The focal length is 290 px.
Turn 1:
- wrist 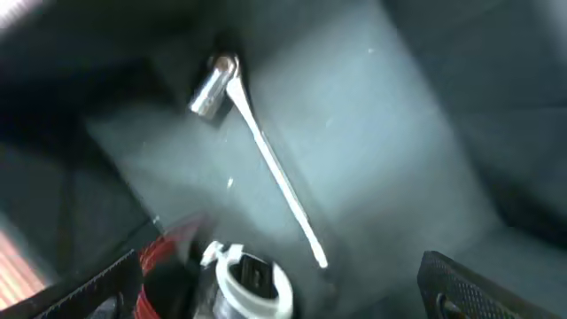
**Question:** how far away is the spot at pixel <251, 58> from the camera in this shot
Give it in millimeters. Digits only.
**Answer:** 161

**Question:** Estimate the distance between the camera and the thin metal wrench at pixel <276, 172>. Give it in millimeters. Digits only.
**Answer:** 168

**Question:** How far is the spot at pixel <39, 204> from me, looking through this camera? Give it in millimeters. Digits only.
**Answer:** 110

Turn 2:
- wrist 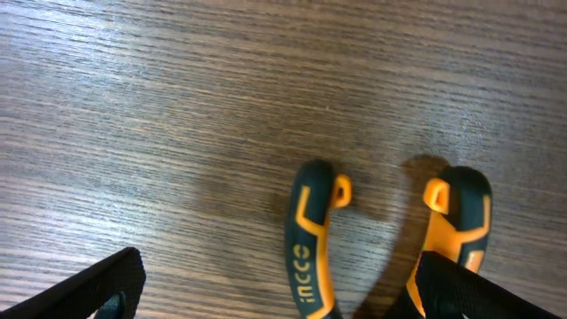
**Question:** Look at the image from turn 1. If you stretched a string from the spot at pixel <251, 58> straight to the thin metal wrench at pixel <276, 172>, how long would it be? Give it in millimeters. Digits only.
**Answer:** 66

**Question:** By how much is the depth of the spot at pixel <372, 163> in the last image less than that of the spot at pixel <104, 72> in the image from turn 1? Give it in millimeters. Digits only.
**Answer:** 35

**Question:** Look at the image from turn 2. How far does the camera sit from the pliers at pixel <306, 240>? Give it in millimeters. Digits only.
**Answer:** 93

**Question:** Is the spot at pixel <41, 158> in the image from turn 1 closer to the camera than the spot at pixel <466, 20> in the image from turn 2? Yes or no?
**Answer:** No.

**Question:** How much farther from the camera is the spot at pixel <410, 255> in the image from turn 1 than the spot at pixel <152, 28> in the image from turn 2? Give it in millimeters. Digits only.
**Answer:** 82

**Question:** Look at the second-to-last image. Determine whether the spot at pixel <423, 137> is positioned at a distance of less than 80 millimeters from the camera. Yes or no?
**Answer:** No.

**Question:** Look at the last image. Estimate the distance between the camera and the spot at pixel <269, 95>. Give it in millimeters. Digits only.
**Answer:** 103

